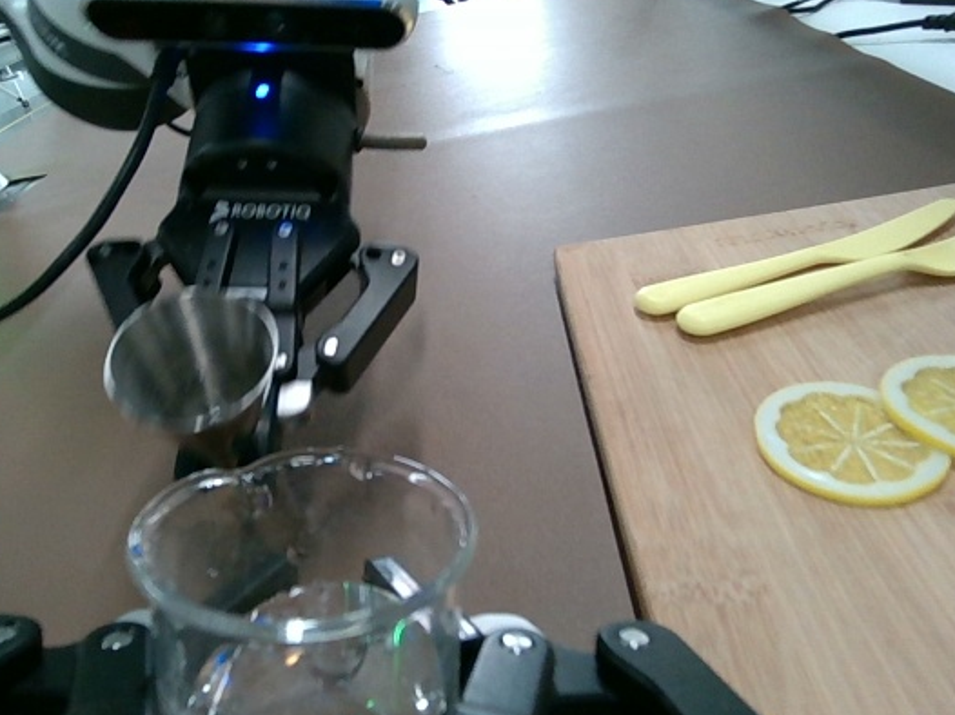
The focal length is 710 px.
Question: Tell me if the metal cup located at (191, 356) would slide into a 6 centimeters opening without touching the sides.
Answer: Yep

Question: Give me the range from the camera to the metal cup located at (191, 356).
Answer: 20.3 centimeters

